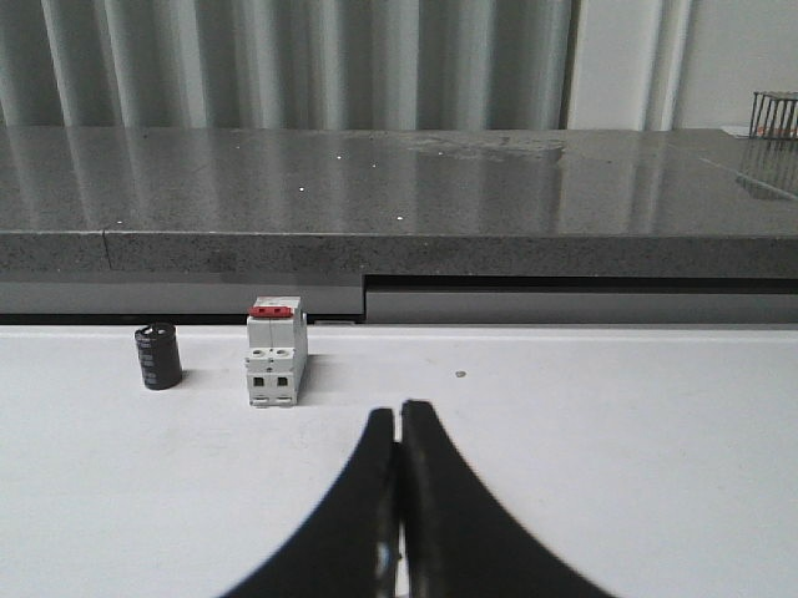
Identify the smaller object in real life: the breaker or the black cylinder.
black cylinder
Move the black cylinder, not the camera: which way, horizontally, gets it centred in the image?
right
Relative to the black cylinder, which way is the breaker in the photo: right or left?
right
